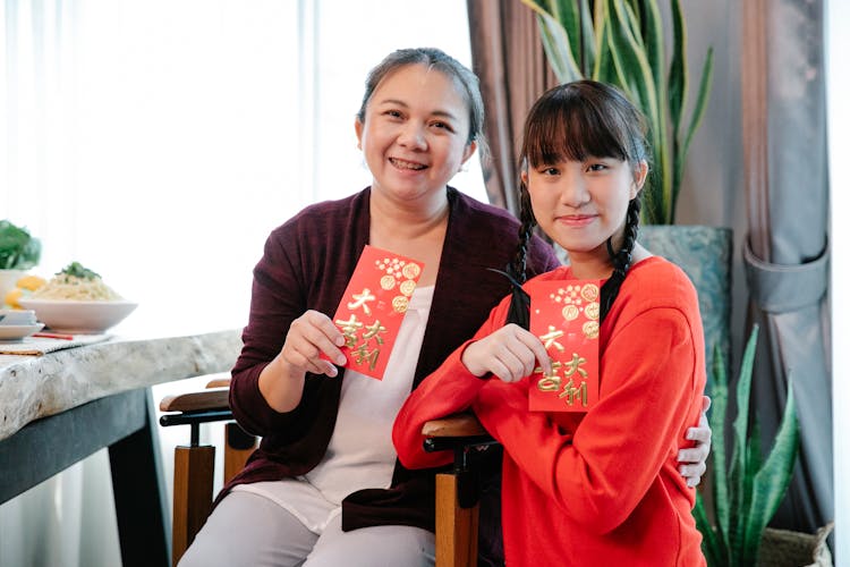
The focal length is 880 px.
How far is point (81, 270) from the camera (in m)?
1.969
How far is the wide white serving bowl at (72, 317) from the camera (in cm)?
185.8
